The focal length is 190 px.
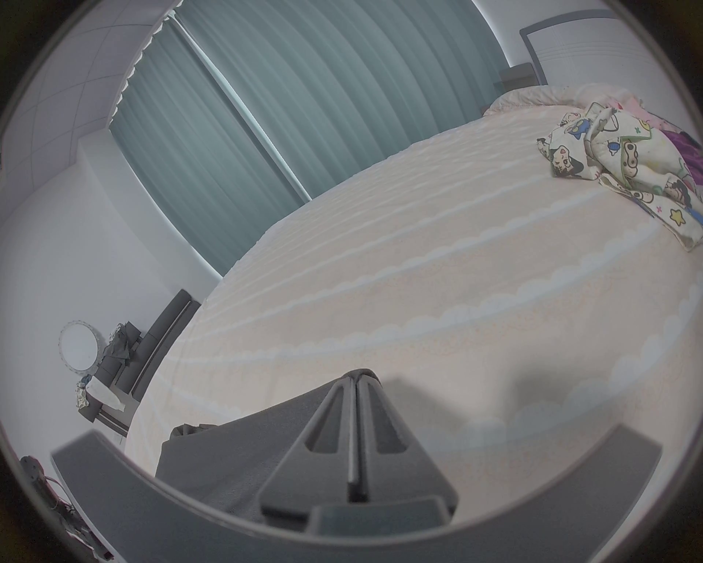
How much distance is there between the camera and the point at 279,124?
1027mm

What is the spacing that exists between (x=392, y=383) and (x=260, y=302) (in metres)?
0.298

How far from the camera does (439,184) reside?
294mm

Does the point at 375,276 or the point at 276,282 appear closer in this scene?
the point at 375,276

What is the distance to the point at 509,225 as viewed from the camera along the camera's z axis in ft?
0.479

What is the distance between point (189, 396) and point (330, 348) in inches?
11.90

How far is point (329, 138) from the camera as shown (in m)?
1.089

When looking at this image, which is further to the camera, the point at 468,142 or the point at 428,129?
the point at 428,129

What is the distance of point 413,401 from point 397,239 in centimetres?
18.9

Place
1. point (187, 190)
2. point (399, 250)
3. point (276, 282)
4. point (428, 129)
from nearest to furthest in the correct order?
point (399, 250) < point (276, 282) < point (428, 129) < point (187, 190)

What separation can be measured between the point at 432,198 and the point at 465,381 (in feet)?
0.877

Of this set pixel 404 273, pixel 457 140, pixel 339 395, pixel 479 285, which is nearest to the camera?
pixel 339 395

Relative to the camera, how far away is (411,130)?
1001 millimetres

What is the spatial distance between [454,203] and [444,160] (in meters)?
0.264

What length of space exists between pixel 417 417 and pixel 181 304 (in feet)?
7.652

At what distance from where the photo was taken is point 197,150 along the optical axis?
1118mm

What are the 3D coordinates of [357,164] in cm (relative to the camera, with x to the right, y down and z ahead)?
(4.7, -81.8, 119.9)

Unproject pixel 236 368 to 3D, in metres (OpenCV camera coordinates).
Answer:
(-0.154, 0.117, 0.220)

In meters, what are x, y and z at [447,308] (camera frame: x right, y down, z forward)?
(0.072, 0.019, 0.131)

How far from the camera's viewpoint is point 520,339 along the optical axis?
0.086 metres

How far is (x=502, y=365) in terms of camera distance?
83mm

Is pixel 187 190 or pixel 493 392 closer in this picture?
pixel 493 392

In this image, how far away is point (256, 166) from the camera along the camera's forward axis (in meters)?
1.241
